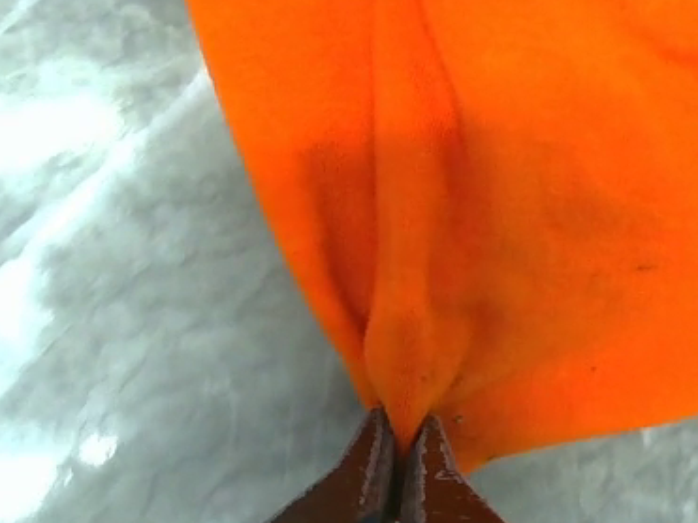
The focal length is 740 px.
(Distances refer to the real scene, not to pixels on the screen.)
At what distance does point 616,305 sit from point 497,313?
30mm

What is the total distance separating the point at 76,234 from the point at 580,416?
0.382 feet

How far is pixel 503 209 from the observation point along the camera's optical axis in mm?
158

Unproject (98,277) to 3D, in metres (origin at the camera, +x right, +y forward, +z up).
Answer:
(-0.048, 0.150, -0.004)

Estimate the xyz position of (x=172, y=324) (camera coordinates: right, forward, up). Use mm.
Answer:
(-35, 154, -13)

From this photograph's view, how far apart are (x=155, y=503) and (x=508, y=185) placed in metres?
0.101

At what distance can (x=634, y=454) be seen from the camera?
17.9 cm

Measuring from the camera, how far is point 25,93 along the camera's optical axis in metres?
0.146

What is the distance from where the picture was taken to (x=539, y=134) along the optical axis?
0.158 m

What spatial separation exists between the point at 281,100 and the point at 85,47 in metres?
0.036

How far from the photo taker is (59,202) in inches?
5.82

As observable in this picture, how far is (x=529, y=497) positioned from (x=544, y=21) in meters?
0.109

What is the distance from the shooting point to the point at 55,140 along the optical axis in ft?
0.482

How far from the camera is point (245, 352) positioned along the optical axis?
0.515ft

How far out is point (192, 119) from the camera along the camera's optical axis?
152 millimetres

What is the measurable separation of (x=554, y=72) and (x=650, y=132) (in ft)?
0.090

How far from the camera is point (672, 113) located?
16.4 centimetres

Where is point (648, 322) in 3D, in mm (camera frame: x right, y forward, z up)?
(71, 168, -14)
